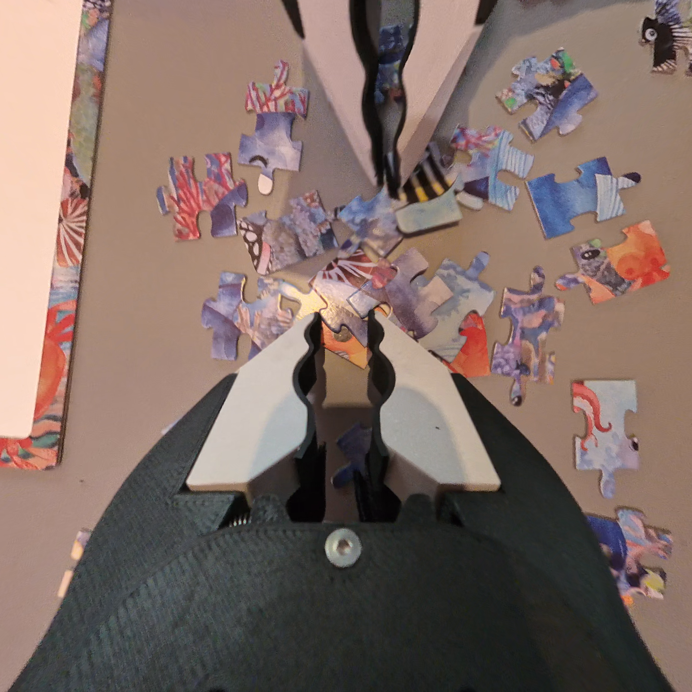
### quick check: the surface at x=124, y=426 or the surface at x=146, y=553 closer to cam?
surface at x=146, y=553

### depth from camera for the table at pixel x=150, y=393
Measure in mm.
154

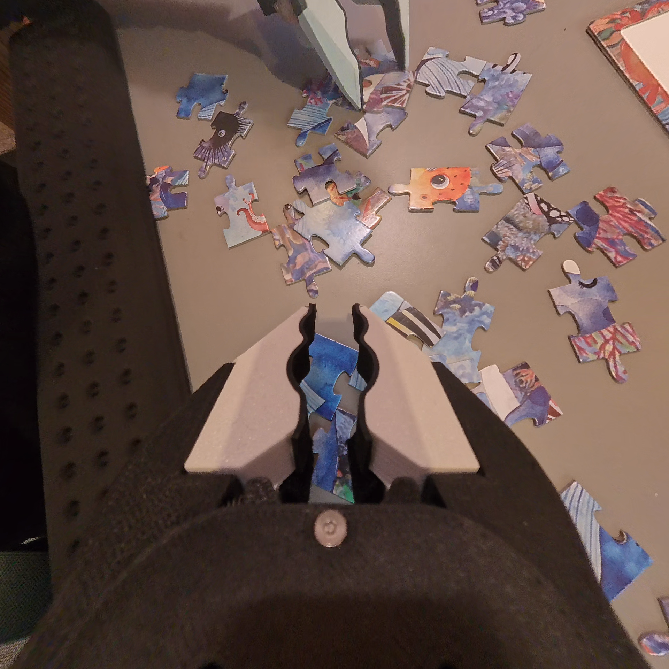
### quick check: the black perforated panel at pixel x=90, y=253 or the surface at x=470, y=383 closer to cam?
surface at x=470, y=383

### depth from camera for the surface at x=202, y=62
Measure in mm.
252

